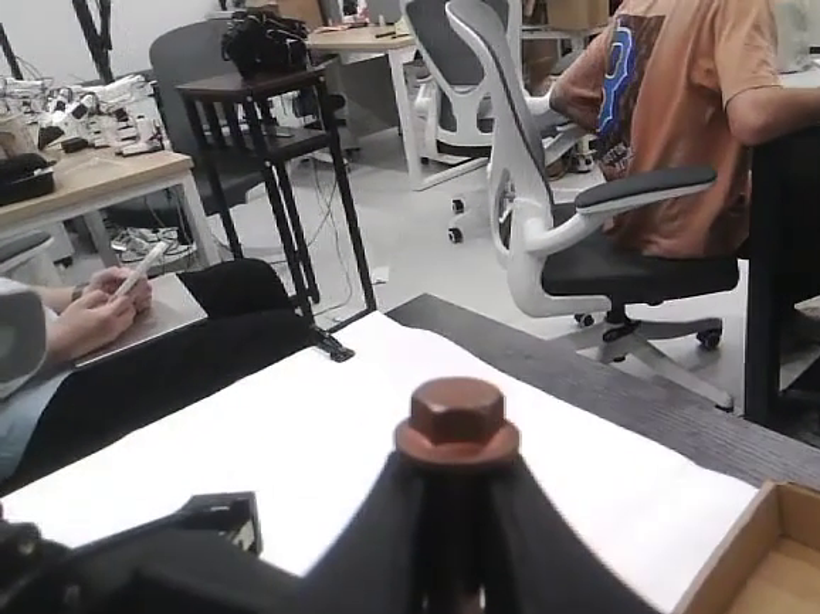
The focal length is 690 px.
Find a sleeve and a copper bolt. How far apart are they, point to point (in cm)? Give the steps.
Sleeve: pixel (745, 21), depth ≈ 122.1 cm
Copper bolt: pixel (458, 426), depth ≈ 10.6 cm
Gap in the image plane ≈ 72.5 cm
Depth gap = 122.1 − 10.6 = 111.5 cm
Distance = √(gap in the image plane² + depth gap²) = √(72.5² + 111.5²) = 133.0 cm
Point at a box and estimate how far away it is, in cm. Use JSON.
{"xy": [802, 594], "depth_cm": 40.3}
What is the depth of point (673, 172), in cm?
131.4
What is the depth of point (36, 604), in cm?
13.4
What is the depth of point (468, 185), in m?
3.67
